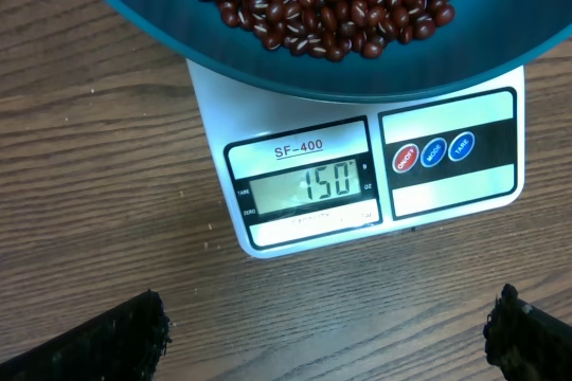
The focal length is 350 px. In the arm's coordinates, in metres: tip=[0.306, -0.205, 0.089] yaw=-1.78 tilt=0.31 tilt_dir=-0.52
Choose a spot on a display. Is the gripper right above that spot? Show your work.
Display: at (333, 185)
Going straight down, the gripper lands at: (318, 230)
Gap right in the image ≈ 0.007 m
Gap up in the image ≈ 0.023 m
Image right, in the arm's axes = (cos(yaw), sin(yaw)) = (cos(-1.78), sin(-1.78)) = (-0.208, -0.978)
Image up, in the arm's axes = (-sin(yaw), cos(yaw)) = (0.978, -0.208)
Move = gap right × image right + gap up × image up = 0.007 × (-0.208, -0.978) + 0.023 × (0.978, -0.208) = (0.021, -0.012) m
Goal = tip + move = (0.306, -0.205) + (0.021, -0.012) = (0.327, -0.217) m
Distance to move = √(0.021² + (-0.012)²) = 0.024 m
Lined up (within 0.02 m)? 0.024 ≥ 0.02, so no
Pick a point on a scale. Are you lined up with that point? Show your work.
Scale: at (460, 196)
Going straight down, the gripper lands at: (318, 230)
Gap right in the image ≈ 0.075 m
Gap up in the image ≈ 0.017 m
Image right, in the arm's axes = (cos(yaw), sin(yaw)) = (cos(-1.78), sin(-1.78)) = (-0.208, -0.978)
Image up, in the arm's axes = (-sin(yaw), cos(yaw)) = (0.978, -0.208)
Move = gap right × image right + gap up × image up = 0.075 × (-0.208, -0.978) + 0.017 × (0.978, -0.208) = (0.001, -0.077) m
Goal = tip + move = (0.306, -0.205) + (0.001, -0.077) = (0.307, -0.282) m
Distance to move = √(0.001² + (-0.077)²) = 0.077 m
Lined up (within 0.02 m)? 0.077 ≥ 0.02, so no
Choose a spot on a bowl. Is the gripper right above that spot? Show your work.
Bowl: at (472, 58)
Going straight down, the gripper lands at: (318, 230)
Gap right in the image ≈ 0.041 m
Gap up in the image ≈ 0.070 m
Image right, in the arm's axes = (cos(yaw), sin(yaw)) = (cos(-1.78), sin(-1.78)) = (-0.208, -0.978)
Image up, in the arm's axes = (-sin(yaw), cos(yaw)) = (0.978, -0.208)
Move = gap right × image right + gap up × image up = 0.041 × (-0.208, -0.978) + 0.070 × (0.978, -0.208) = (0.060, -0.055) m
Goal = tip + move = (0.306, -0.205) + (0.060, -0.055) = (0.366, -0.260) m
Distance to move = √(0.060² + (-0.055)²) = 0.081 m
Lined up (within 0.02 m)? 0.081 ≥ 0.02, so no
